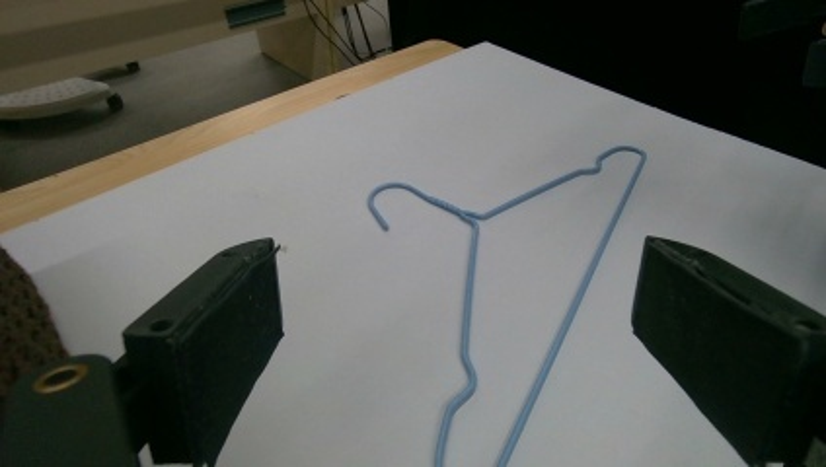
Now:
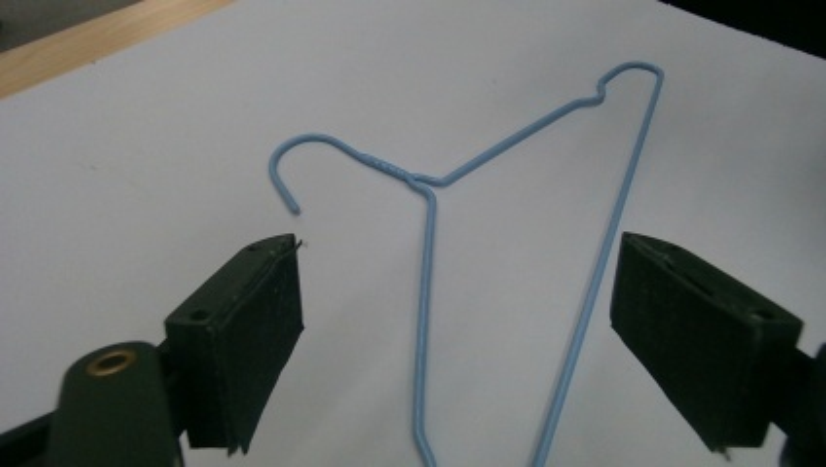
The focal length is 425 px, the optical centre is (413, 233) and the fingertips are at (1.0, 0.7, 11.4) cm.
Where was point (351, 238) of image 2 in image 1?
[421, 247]
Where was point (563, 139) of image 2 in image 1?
[569, 194]
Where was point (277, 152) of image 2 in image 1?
[373, 192]
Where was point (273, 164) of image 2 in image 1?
[370, 199]
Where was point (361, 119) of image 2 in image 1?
[428, 175]
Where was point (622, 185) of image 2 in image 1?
[607, 229]
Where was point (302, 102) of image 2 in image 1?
[389, 162]
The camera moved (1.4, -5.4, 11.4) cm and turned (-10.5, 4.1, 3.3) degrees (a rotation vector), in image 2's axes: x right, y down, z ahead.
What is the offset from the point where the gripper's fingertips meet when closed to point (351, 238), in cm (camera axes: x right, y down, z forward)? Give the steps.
Match in image 1: (421, 247)
Lens distortion: small
Without the rotation = (421, 247) rotated by (10.5, -4.1, -3.3) degrees = (389, 169)
Shift in y = 169 - 238 = -69 px
Pixels from centre = 169 - 233 = -64 px
Depth = (focal length * move down - pixels from centre * move ahead) / shift = (425 * (-5.4) - (-64) * 11.4) / (-69) = (-2295 - (-729.6)) / (-69) = -1565.4 / (-69) = 22.7 cm
Right of the camera = (x - centre x) * depth / focal length = (351 - 413) * 22.7 / 425 = -3.3 cm
Down from the camera = (y - centre y) * depth / focal length = (238 - 233) * 22.7 / 425 = 0.3 cm
From the fingertips = (right, down, depth) - fingertips = (-3.3, 0.3, 22.7) - (1.0, 0.7, 11.4) = (-4.3, -0.4, 11.3) cm
Between the fingers? no
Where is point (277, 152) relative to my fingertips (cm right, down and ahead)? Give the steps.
Match in image 1: (373, 192)
Lens distortion: small
Without the rotation = (373, 192) rotated by (10.5, -4.1, -3.3) degrees = (335, 114)
Shift in x = 335 - 277 = 58 px
Pixels from centre = 335 - 413 = -78 px
Depth = (focal length * move right - pixels from centre * move ahead) / shift = (425 * 1.4 - (-78) * 11.4) / 58 = (595 - (-889.2)) / 58 = 1484.2 / 58 = 25.6 cm
Right of the camera = (x - centre x) * depth / focal length = (277 - 413) * 25.6 / 425 = -8.2 cm
Down from the camera = (y - centre y) * depth / focal length = (152 - 233) * 25.6 / 425 = -4.9 cm
From the fingertips = (right, down, depth) - fingertips = (-8.2, -4.9, 25.6) - (1.0, 0.7, 11.4) = (-9.2, -5.6, 14.2) cm
Between the fingers? no
